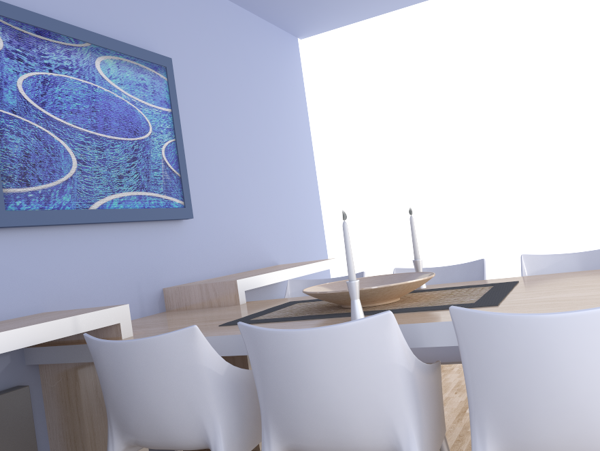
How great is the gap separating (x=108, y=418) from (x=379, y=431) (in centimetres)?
91

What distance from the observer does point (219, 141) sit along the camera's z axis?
151 inches

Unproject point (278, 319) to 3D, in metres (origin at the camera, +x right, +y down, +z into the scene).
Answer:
(-0.08, 0.33, 2.12)

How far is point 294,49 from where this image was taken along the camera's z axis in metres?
5.06

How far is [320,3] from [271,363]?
3.54 metres

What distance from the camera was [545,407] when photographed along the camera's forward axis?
1.28m

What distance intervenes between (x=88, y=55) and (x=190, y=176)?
3.06ft

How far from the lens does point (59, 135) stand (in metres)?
2.58

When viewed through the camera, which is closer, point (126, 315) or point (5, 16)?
point (126, 315)

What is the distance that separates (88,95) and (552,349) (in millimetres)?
2297

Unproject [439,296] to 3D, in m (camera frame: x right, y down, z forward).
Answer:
(0.50, 0.26, 2.19)

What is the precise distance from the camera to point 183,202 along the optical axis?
10.8 feet

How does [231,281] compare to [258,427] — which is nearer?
[258,427]

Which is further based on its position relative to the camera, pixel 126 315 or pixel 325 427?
pixel 126 315

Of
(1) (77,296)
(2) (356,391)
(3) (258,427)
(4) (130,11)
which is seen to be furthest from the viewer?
(4) (130,11)

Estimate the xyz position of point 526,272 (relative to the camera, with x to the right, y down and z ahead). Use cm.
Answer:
(100, 21, 268)

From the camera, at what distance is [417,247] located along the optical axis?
100 inches

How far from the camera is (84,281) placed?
268 centimetres

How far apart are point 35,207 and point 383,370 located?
1.65m

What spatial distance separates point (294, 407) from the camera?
1543mm

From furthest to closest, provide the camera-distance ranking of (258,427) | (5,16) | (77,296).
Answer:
1. (77,296)
2. (5,16)
3. (258,427)

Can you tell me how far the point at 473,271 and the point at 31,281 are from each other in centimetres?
193

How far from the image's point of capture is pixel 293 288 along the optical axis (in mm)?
3211
